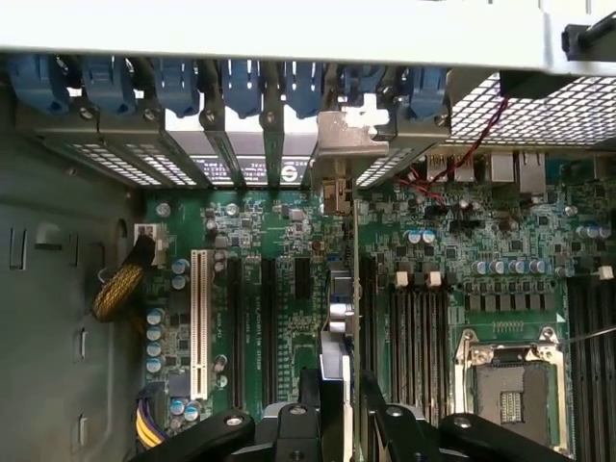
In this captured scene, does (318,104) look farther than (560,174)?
No

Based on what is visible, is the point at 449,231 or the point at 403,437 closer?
the point at 403,437

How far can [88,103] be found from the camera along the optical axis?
123mm

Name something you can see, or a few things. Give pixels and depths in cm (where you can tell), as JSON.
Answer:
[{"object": "square CPU socket", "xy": [510, 384], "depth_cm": 24.5}, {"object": "gpu", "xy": [336, 312]}]

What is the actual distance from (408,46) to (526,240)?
209mm

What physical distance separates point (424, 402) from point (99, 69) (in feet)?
0.796

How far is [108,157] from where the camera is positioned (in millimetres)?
157

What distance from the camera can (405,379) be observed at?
239 millimetres

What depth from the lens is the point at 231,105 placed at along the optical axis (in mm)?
121

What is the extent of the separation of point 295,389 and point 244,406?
1.28 inches

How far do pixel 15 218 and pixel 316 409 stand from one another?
11.7 cm

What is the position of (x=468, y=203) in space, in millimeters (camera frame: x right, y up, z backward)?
(102, 20, -240)

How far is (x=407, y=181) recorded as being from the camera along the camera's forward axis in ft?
0.782

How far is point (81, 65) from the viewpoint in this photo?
0.115 m

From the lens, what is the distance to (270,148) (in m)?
0.156

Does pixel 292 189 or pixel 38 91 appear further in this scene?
pixel 292 189

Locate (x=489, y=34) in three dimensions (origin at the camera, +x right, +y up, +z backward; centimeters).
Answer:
(4.6, 5.1, -9.5)

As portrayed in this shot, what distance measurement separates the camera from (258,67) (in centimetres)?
11.8
